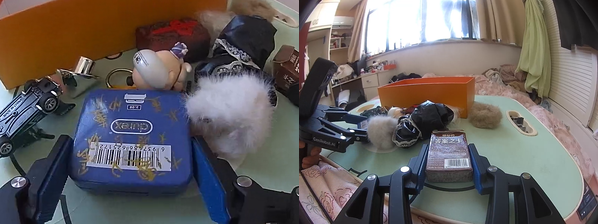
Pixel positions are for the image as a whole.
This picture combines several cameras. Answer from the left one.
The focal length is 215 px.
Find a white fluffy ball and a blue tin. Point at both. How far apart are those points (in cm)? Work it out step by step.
White fluffy ball: pixel (231, 116), depth ≈ 9.3 cm
Blue tin: pixel (130, 129), depth ≈ 10.8 cm
Difference in the image plane ≈ 4.8 cm
Depth difference = 10.8 − 9.3 = 1.5 cm
Distance = √(difference in the image plane² + depth difference²) = √(4.8² + 1.5²) = 5.0 cm
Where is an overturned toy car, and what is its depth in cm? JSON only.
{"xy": [19, 119], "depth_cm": 12.3}
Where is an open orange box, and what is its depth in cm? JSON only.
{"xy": [102, 25], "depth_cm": 16.4}
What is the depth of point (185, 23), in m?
0.175
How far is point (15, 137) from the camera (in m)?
0.118
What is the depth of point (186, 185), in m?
0.090
